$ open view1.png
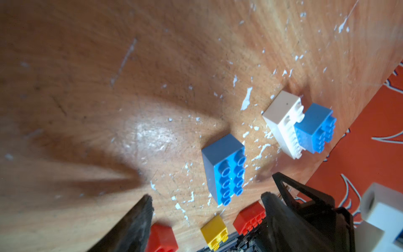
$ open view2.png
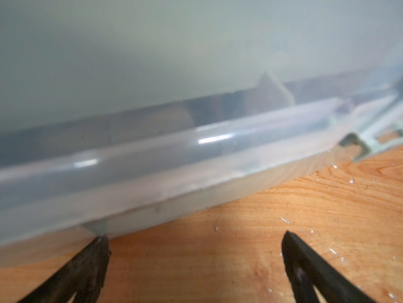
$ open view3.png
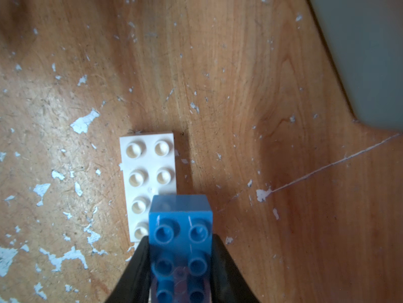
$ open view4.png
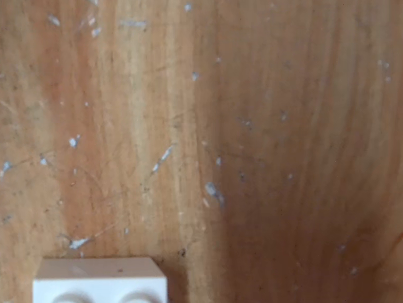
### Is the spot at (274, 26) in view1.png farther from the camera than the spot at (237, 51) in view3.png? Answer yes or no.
No.

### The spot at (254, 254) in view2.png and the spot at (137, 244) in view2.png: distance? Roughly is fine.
Roughly 9 cm.

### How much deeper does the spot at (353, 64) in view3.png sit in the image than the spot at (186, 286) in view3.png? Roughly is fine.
Roughly 4 cm.

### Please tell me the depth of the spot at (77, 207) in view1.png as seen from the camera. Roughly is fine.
Roughly 8 cm.

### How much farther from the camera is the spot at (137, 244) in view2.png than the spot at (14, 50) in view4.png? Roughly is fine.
3 cm.

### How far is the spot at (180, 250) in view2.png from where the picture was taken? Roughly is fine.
Roughly 13 cm.

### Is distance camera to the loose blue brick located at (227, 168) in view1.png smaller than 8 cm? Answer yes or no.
No.

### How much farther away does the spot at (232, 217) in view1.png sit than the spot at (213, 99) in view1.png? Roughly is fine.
Roughly 15 cm.

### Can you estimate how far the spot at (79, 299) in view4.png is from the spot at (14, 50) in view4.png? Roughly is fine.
Roughly 7 cm.

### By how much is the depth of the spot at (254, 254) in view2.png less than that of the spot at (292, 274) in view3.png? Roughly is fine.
3 cm.

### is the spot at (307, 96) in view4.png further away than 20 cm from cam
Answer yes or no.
No.

